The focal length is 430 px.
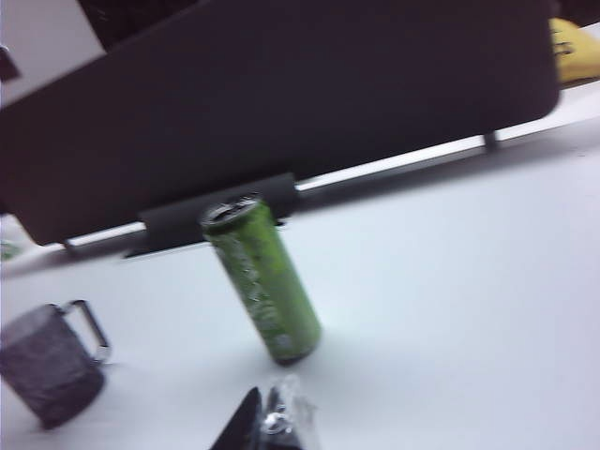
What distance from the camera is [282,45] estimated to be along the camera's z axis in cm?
64.5

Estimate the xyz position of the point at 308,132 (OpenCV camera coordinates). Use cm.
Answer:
(0.6, -15.1, 70.5)

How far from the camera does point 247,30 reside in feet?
2.130

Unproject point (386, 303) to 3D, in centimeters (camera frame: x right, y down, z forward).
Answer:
(7.7, 7.5, 40.4)

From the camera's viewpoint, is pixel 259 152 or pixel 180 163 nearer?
pixel 259 152

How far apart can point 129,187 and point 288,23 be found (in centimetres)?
47.6

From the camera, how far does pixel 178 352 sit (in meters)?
0.464

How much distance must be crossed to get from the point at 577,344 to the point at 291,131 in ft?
1.732

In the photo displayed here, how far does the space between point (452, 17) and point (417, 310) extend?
408mm

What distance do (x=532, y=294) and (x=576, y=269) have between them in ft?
0.148

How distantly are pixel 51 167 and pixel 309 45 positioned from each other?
63.5 cm

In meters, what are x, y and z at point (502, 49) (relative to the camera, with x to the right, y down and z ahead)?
(0.261, -0.232, 0.568)

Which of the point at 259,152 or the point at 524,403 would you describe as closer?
the point at 524,403

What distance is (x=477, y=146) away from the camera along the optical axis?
0.668 m

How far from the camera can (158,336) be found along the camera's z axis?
1.680ft

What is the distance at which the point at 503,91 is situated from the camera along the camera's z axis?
59.4 cm

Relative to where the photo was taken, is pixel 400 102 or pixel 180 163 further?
pixel 180 163

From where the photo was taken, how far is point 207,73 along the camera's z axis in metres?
0.703

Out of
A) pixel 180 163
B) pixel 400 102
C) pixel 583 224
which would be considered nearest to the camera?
pixel 583 224

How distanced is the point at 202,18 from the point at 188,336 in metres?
0.477

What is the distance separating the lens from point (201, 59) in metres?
0.693

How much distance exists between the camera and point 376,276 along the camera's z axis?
1.479 feet

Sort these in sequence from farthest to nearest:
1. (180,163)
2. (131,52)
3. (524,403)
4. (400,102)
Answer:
(180,163) > (131,52) > (400,102) > (524,403)
